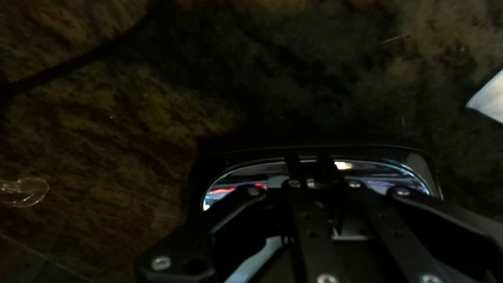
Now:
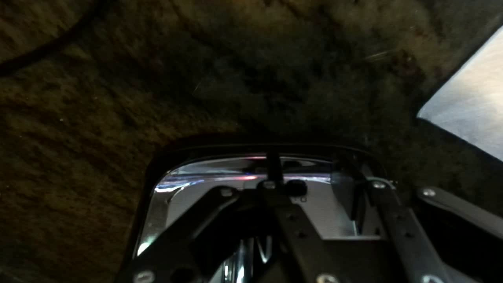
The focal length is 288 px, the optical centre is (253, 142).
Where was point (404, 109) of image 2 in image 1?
[453, 98]
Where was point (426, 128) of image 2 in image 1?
[473, 117]
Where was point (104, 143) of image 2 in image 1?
[151, 138]
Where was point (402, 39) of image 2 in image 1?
[457, 29]
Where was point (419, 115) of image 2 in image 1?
[468, 105]
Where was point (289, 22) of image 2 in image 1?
[343, 16]
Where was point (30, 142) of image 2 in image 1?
[80, 138]
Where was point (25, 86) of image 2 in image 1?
[78, 86]
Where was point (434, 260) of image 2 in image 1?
on the gripper
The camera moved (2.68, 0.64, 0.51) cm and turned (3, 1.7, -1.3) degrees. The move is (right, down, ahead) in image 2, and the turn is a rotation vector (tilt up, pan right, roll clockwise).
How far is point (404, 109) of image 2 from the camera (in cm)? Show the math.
In image 1: (453, 98)
Lens distortion: small
Without the rotation = (453, 98) rotated by (-3, -1.7, 1.3) degrees = (440, 118)
Shift in x = 440 - 404 = 36 px
Pixels from centre = 440 - 253 = 187 px
Depth = (focal length × move right - pixels from centre × move ahead) / shift = (288 × 2.68 - 187 × 0.51) / 36 = (771.84 - 95.37) / 36 = 676.47 / 36 = 18.8 cm
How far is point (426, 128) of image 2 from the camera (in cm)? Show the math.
In image 1: (473, 117)
Lens distortion: small
Without the rotation = (473, 117) rotated by (-3, -1.7, 1.3) degrees = (460, 137)
Shift in x = 460 - 426 = 34 px
Pixels from centre = 460 - 253 = 207 px
Depth = (focal length × move right - pixels from centre × move ahead) / shift = (288 × 2.68 - 207 × 0.51) / 34 = (771.84 - 105.57) / 34 = 666.27 / 34 = 19.6 cm
